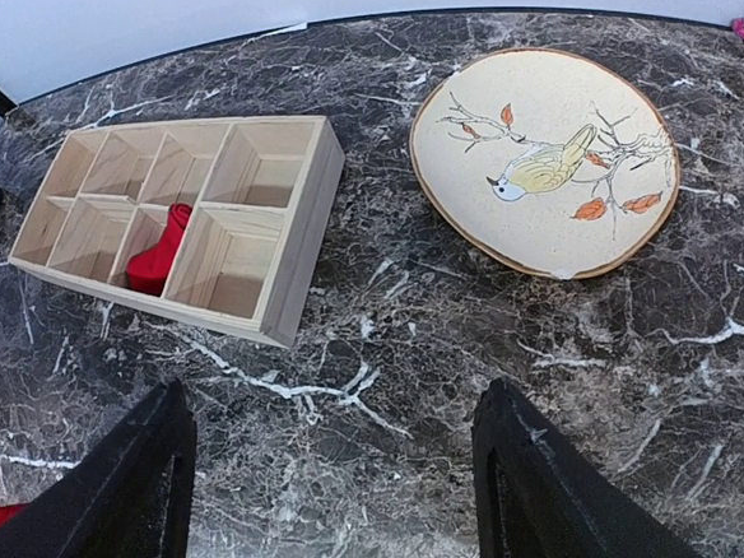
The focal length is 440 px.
Horizontally speaking, does the wooden divided box at (257, 178) need to move left or right to be in the middle of the image?
right
To keep away from the bright red fabric sock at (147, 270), should the gripper head left or head right?
right
With respect to the picture, does the bright red fabric sock head down or up to reach the wooden divided box at (257, 178)?
up
